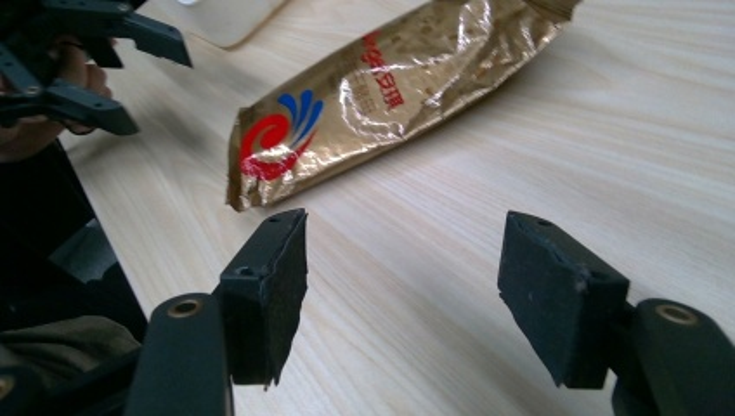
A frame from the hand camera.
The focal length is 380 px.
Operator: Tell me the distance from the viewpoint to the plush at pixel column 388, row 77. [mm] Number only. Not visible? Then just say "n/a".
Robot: n/a
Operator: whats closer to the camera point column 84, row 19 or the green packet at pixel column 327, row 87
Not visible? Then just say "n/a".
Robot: n/a
